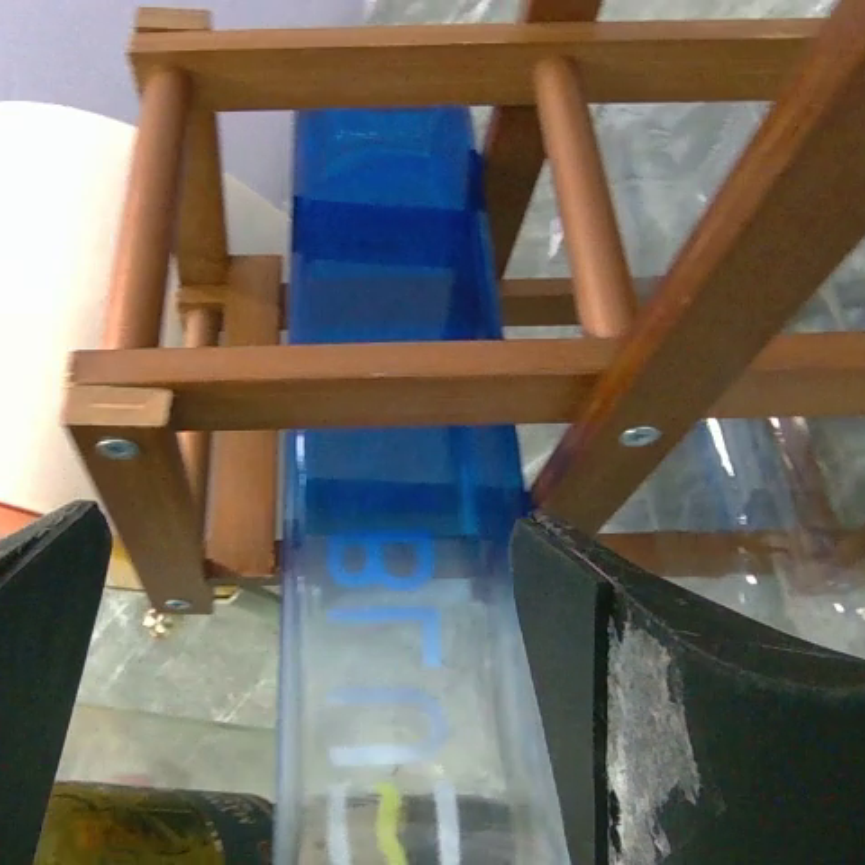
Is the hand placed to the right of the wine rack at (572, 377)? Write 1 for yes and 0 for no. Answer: 0
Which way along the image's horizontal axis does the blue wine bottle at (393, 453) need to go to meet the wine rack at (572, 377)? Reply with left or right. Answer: Right
